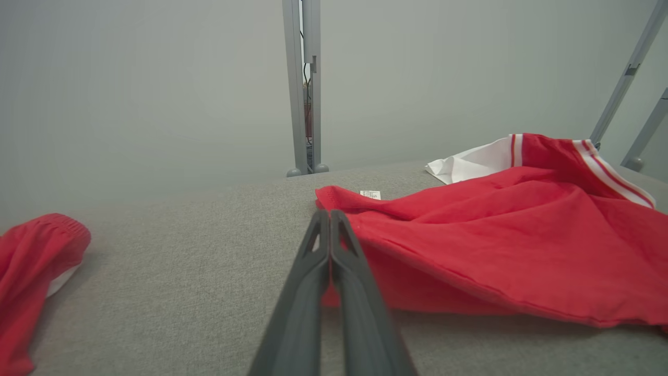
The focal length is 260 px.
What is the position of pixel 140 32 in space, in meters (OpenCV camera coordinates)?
(-0.347, -0.294, 0.436)

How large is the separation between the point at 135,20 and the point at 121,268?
456 millimetres

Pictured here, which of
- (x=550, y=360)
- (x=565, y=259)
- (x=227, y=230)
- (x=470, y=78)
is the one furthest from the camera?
(x=470, y=78)

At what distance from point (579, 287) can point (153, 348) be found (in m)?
0.302

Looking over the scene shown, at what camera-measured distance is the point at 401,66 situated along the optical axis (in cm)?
60.1

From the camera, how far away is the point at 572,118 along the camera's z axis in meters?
0.794

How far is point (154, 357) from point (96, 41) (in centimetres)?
55.4

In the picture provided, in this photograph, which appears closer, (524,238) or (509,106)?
(524,238)

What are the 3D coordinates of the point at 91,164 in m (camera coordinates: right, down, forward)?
(-0.519, -0.071, 0.523)

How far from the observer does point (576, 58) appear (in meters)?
0.680

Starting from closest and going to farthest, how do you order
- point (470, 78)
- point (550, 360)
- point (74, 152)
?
point (550, 360) < point (74, 152) < point (470, 78)

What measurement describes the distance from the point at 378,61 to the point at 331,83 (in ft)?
0.394

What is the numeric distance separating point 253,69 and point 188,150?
22.9cm

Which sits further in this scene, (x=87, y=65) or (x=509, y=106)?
(x=509, y=106)

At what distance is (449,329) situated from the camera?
174mm

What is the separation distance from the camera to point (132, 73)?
46.4 centimetres

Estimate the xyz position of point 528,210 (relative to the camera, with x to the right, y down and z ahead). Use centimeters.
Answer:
(18.6, 1.3, 24.0)

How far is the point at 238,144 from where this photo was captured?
59.1cm

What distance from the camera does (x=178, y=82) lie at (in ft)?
1.620

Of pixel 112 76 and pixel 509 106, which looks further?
pixel 509 106

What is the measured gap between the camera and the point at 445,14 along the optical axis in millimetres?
561

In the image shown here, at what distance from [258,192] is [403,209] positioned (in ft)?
0.630

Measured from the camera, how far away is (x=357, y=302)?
65 mm
